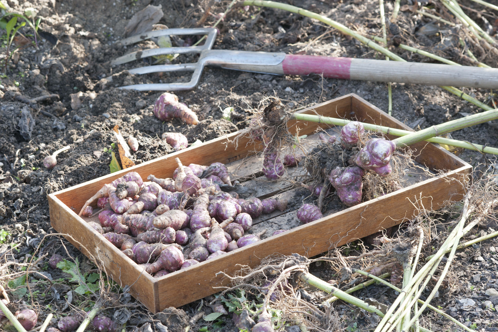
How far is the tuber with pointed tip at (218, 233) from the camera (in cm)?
242.6
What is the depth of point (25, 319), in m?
2.15
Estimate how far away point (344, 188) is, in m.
2.58
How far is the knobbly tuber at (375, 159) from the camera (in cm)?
246.1
